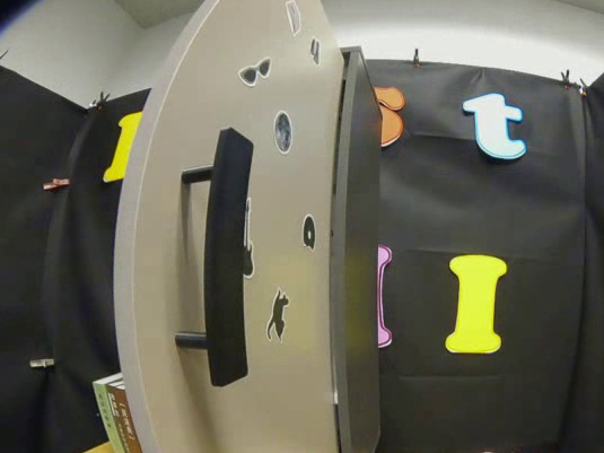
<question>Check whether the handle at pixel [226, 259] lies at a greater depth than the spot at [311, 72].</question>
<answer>no</answer>
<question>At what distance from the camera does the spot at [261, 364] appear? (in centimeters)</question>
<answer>about 25.7 centimeters</answer>
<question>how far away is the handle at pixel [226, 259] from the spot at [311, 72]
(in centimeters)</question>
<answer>about 30.4 centimeters</answer>
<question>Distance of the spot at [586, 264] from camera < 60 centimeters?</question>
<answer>no</answer>
